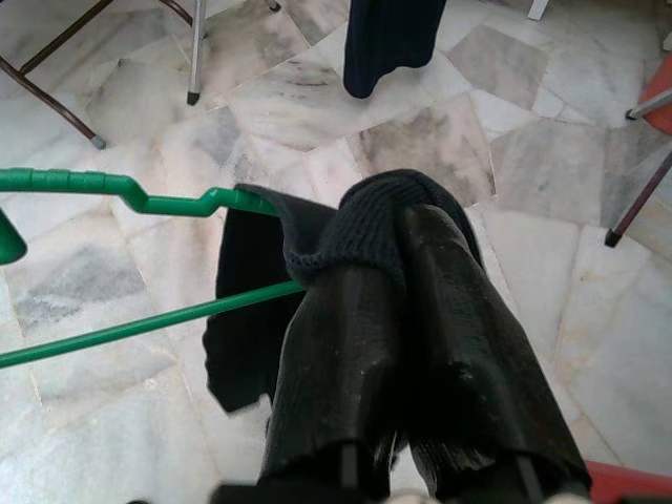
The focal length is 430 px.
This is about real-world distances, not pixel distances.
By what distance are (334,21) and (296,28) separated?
4.38 inches

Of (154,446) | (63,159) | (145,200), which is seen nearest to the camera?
(145,200)

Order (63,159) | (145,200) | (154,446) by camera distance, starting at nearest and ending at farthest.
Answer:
(145,200)
(154,446)
(63,159)

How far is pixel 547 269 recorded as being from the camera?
862 millimetres

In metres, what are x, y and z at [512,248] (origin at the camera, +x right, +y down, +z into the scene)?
(0.368, 0.002, 0.880)

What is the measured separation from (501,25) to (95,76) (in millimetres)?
1116

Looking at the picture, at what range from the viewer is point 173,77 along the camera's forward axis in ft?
3.552

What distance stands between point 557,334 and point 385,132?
572 mm

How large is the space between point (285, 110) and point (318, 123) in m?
0.093

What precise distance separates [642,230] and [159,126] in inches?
43.89

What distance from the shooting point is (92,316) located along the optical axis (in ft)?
2.651

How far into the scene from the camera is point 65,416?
732 mm

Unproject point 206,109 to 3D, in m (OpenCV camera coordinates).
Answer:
(-0.319, -0.337, 1.034)

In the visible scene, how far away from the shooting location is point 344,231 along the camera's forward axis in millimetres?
74

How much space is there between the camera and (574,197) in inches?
36.78

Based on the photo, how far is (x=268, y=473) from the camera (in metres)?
0.067

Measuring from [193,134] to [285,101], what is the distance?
23.7 cm

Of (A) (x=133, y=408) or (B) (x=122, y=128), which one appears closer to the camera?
(A) (x=133, y=408)

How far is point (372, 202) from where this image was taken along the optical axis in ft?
0.273

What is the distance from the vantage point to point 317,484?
63 millimetres

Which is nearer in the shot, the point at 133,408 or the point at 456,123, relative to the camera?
the point at 133,408

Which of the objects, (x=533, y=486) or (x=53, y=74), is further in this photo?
(x=53, y=74)

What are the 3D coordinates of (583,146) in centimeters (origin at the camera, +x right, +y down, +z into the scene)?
(58.5, -23.9, 99.7)
